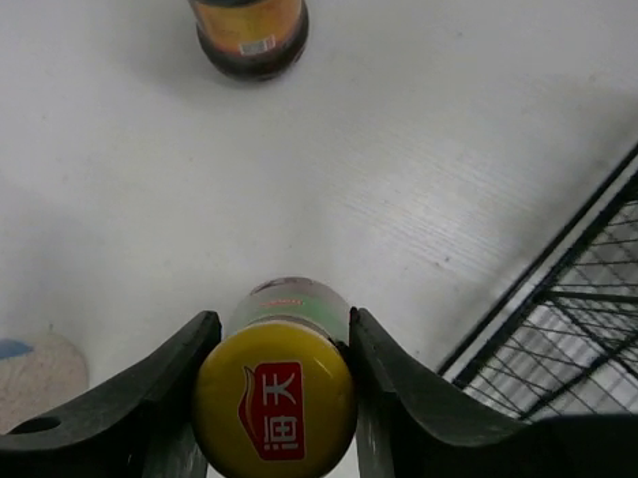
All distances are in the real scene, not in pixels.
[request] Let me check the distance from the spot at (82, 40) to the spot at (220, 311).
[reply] 18.7 cm
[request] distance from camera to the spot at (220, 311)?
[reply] 32.0 cm
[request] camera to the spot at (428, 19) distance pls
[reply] 33.2 cm
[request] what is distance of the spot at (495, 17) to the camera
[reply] 33.3 cm
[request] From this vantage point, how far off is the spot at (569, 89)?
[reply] 33.1 cm
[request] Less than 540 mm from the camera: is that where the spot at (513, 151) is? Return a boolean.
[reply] true
